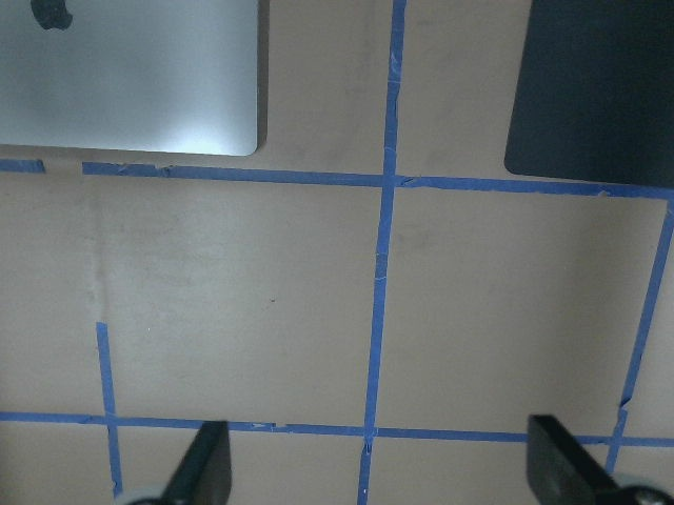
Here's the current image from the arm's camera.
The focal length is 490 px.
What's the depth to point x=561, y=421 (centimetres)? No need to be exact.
Roughly 47 centimetres

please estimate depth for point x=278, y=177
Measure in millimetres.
Roughly 402 millimetres

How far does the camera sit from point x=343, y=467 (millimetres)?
Roughly 481 millimetres

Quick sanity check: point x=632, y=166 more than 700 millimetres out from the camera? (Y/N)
N

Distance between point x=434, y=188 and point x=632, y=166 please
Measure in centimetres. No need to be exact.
Roughly 16 centimetres

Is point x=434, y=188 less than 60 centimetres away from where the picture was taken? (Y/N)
Y

